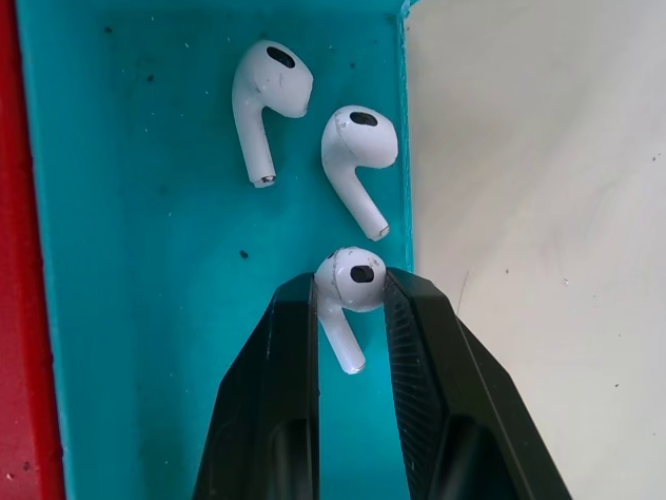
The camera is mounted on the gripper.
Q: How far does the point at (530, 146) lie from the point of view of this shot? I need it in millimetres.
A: Its depth is about 133 mm.
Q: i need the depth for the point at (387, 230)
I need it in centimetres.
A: It's roughly 12.7 cm from the lens.
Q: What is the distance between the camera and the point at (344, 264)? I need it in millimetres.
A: Estimated at 100 mm.
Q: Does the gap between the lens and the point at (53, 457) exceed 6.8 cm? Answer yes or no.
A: Yes
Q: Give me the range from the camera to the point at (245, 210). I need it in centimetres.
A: Somewhere near 12.3 cm.
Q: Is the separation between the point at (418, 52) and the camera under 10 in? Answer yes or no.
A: Yes
